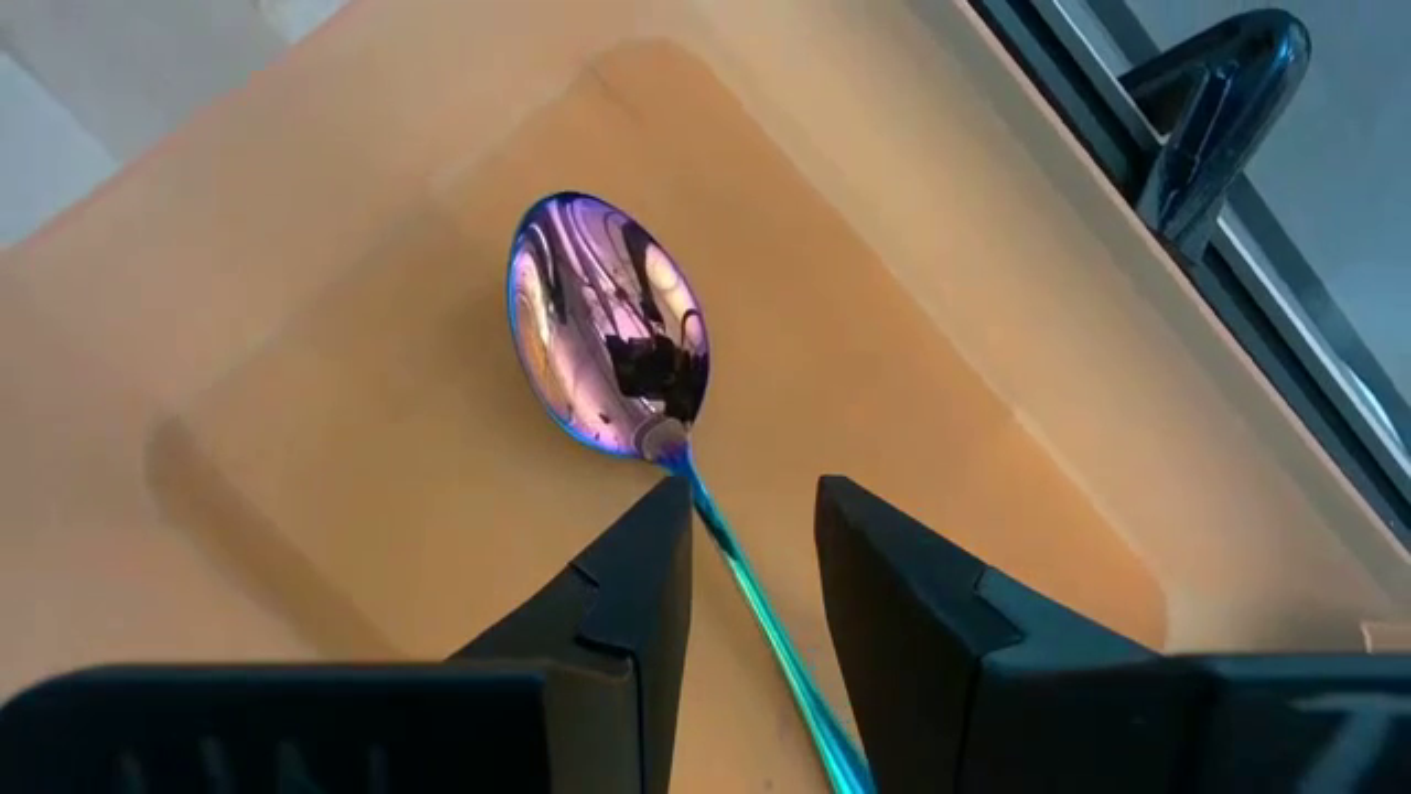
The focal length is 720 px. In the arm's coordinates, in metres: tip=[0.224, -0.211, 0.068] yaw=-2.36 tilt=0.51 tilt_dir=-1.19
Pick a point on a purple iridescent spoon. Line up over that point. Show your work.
Purple iridescent spoon: at (607, 320)
Where the gripper would land: (679, 500)
Offset right in the picture ≈ -0.021 m
Offset up in the picture ≈ 0.038 m
Picture right, in the arm's axes = (cos(yaw), sin(yaw)) = (cos(-2.36), sin(-2.36)) = (-0.710, -0.704)
Picture up, in the arm's axes = (-sin(yaw), cos(yaw)) = (0.704, -0.710)
Move = offset right × picture right + offset up × picture up = -0.021 × (-0.710, -0.704) + 0.038 × (0.704, -0.710) = (0.042, -0.012) m
Target = tip + move = (0.224, -0.211) + (0.042, -0.012) = (0.266, -0.223) m
Length of the move = √(0.042² + (-0.012)²) = 0.044 m
Lined up before the move (within 0.02 m)? 0.044 ≥ 0.02, so no
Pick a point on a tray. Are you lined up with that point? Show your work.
Tray: at (995, 442)
Where the gripper would land: (679, 500)
Offset right in the picture ≈ 0.093 m
Offset up in the picture ≈ 0.016 m
Picture right, in the arm's axes = (cos(yaw), sin(yaw)) = (cos(-2.36), sin(-2.36)) = (-0.710, -0.704)
Picture up, in the arm's axes = (-sin(yaw), cos(yaw)) = (0.704, -0.710)
Move = offset right × picture right + offset up × picture up = 0.093 × (-0.710, -0.704) + 0.016 × (0.704, -0.710) = (-0.055, -0.077) m
Target = tip + move = (0.224, -0.211) + (-0.055, -0.077) = (0.169, -0.288) m
Length of the move = √((-0.055)² + (-0.077)²) = 0.095 m
Lined up (within 0.02 m)? 0.095 ≥ 0.02, so no
